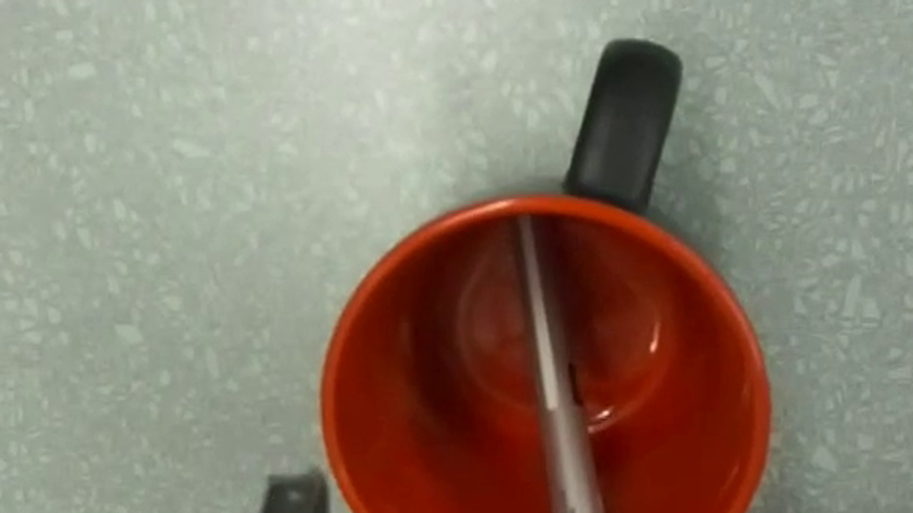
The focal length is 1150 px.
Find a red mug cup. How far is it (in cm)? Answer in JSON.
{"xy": [432, 399], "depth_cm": 28.6}
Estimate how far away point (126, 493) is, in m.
0.347
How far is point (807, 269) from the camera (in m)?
0.294
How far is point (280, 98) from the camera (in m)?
0.303
